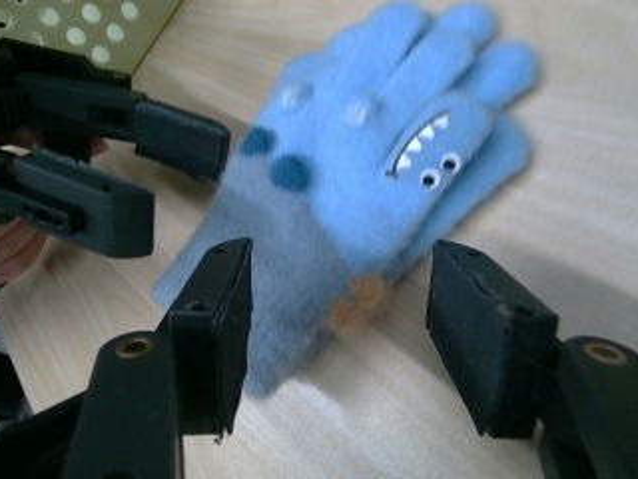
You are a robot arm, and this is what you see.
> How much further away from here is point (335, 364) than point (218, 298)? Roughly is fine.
Around 7 cm deeper.
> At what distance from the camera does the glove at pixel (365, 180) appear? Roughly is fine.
The camera is 13 cm from the glove at pixel (365, 180).
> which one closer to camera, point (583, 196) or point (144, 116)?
Going with point (583, 196).
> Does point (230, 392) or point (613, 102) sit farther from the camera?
That would be point (613, 102).
